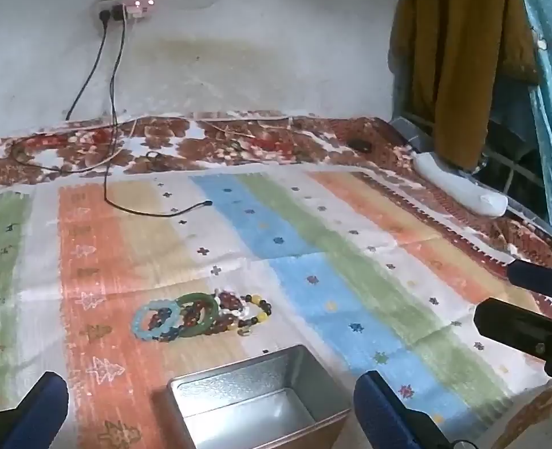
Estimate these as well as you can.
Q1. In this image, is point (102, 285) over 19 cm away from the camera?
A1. yes

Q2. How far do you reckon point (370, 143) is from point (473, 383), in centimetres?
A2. 103.4 cm

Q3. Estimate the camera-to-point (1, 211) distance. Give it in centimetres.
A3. 55.8 cm

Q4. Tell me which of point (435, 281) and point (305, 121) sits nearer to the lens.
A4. point (435, 281)

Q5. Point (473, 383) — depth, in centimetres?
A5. 38.8 cm

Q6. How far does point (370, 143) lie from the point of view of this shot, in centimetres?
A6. 128.4 cm

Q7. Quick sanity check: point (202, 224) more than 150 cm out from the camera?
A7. no

